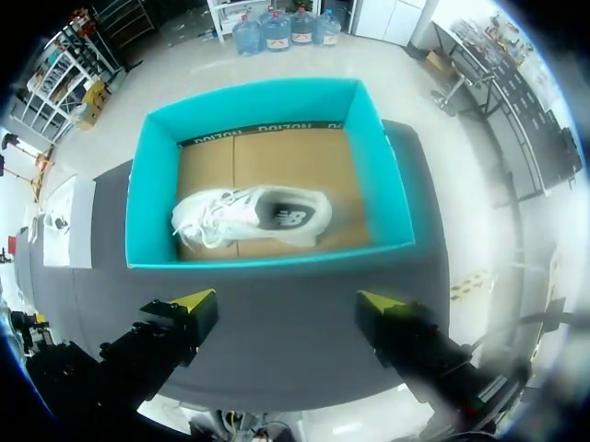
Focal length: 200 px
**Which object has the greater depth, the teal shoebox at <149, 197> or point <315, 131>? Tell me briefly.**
Point <315, 131> is more distant.

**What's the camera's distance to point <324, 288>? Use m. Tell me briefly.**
Somewhere near 0.354 metres.

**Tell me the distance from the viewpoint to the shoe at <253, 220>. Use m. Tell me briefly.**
Its depth is about 0.246 metres.

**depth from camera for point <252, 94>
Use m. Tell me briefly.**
Approximately 0.282 metres.

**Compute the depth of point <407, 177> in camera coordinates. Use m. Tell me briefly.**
It's roughly 0.386 metres from the lens.

